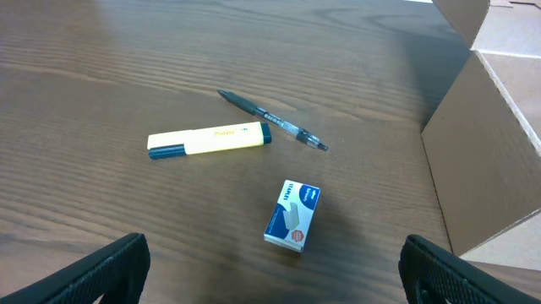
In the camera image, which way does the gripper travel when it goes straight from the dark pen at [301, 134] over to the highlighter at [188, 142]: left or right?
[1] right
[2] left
2
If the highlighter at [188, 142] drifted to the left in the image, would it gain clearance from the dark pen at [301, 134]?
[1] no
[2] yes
2
